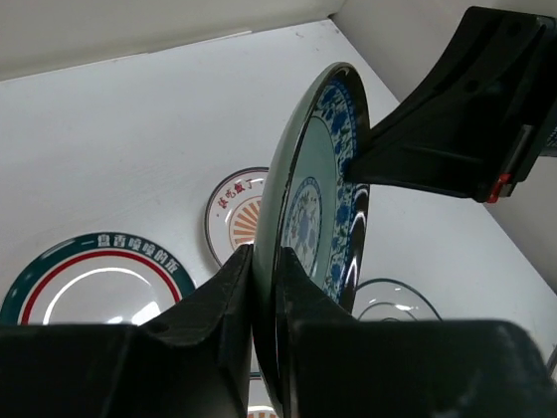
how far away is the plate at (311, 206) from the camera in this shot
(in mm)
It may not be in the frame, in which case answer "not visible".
192 millimetres
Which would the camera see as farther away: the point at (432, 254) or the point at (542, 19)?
the point at (432, 254)
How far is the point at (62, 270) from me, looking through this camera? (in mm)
377 millimetres
